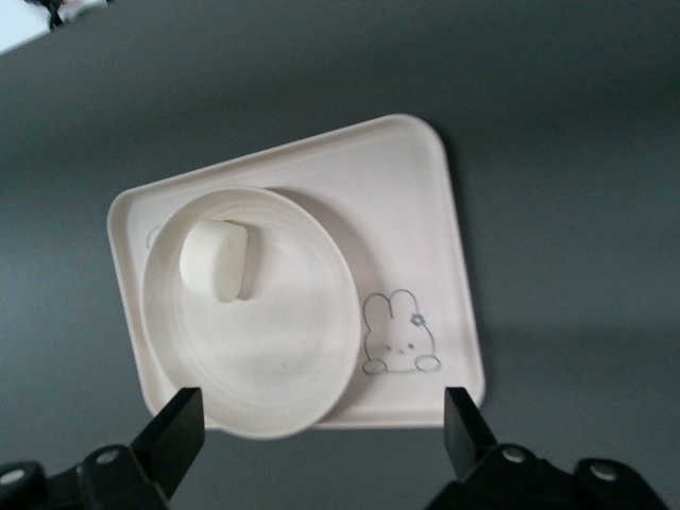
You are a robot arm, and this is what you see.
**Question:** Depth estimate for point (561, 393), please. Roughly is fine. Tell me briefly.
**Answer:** 27 cm, roughly.

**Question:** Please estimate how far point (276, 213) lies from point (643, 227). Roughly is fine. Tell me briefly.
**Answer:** The distance is about 25 cm.

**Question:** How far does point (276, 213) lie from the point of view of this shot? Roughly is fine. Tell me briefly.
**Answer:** Roughly 32 cm from the viewpoint.

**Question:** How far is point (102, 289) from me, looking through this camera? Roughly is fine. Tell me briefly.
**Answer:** The camera is 39 cm from point (102, 289).

